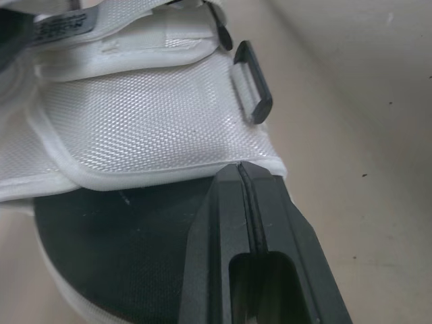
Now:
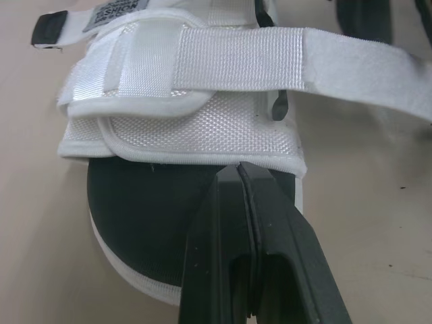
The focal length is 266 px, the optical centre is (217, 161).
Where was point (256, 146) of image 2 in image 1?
moved
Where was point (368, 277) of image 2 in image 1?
[380, 271]
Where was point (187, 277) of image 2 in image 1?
on the gripper
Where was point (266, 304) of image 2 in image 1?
on the gripper
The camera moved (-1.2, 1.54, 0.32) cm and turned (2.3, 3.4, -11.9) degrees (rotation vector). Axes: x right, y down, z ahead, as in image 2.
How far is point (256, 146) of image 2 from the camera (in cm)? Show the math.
Match in image 1: it moved, so can't triangulate
Estimated depth ≈ 10.0 cm
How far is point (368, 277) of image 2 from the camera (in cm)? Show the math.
Match in image 1: (380, 271)
Lens distortion: small
Corrected for the turn = (380, 271) rotated by (-2.3, -3.4, 11.9) degrees = (335, 310)
Shift in x = 335 - 368 = -33 px
Pixels from centre = 335 - 217 = 118 px
Depth = (focal length × move right - pixels from centre × move ahead) / shift = (266 × (-1.2) - 118 × 0.32) / (-33) = (-319.2 - 37.76) / (-33) = -356.96 / (-33) = 10.8 cm
